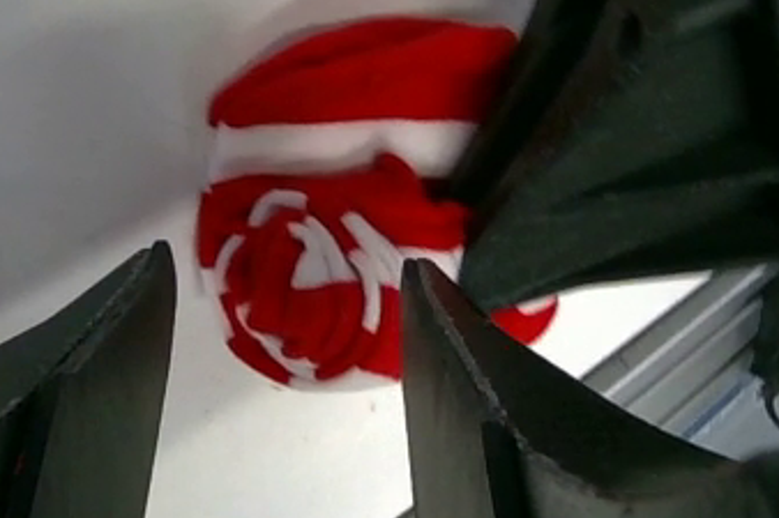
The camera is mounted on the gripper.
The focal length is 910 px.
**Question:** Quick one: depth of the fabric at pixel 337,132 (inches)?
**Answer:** 8.0 inches

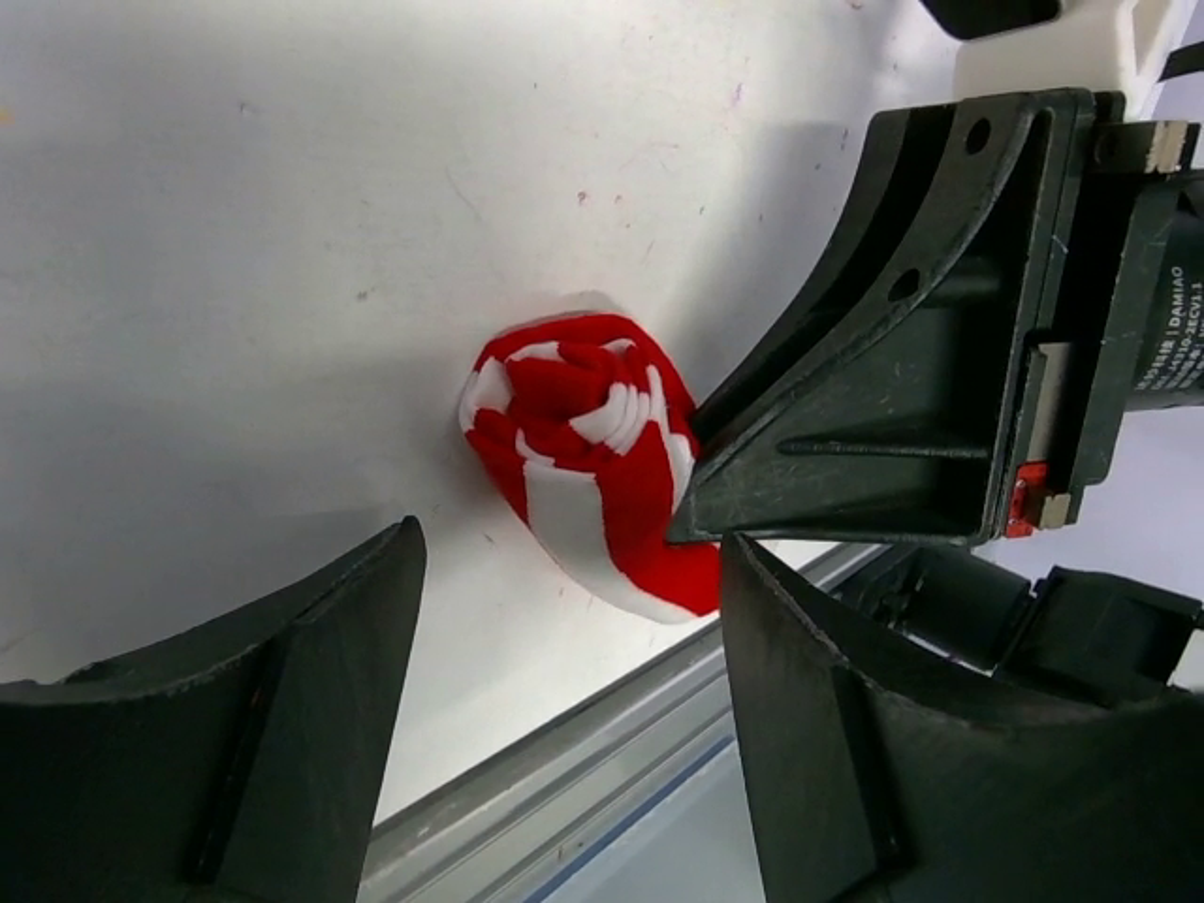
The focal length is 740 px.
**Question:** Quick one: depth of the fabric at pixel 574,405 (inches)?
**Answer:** 5.9 inches

